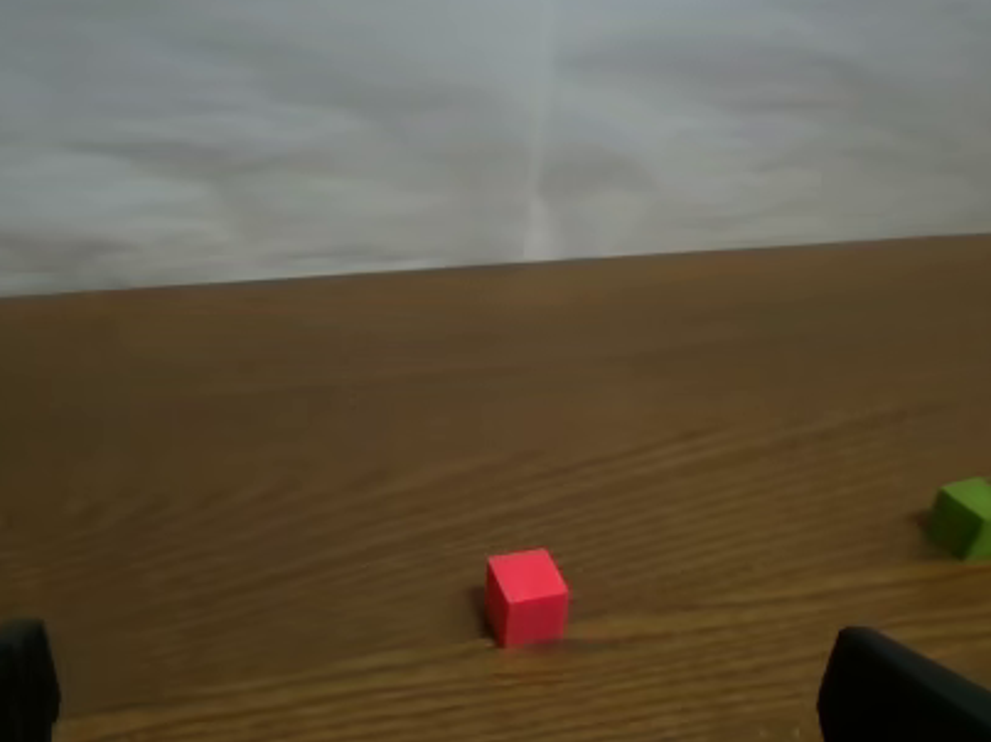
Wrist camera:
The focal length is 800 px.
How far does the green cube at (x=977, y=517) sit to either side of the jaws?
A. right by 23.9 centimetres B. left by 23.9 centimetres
A.
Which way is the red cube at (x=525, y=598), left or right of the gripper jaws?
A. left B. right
B.
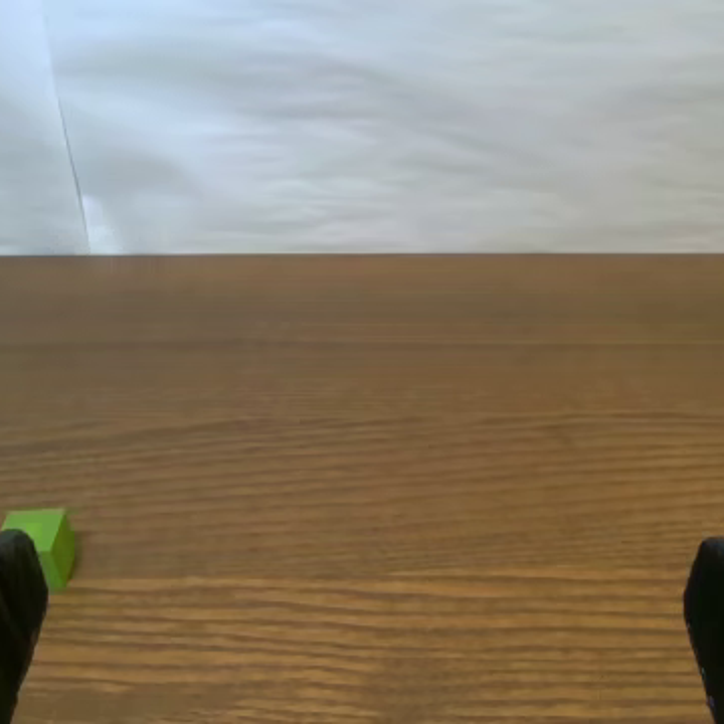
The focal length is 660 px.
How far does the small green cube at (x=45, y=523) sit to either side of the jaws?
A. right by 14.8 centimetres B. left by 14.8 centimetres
B.
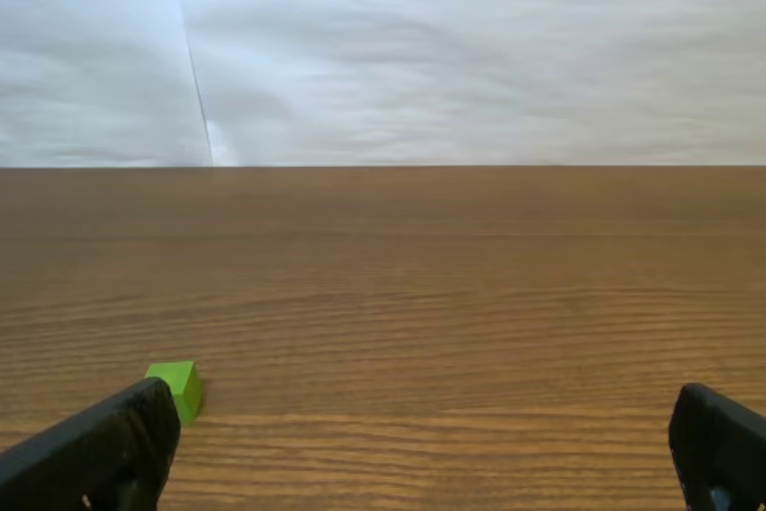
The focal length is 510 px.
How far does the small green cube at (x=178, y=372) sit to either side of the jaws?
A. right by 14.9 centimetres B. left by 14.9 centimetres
B.
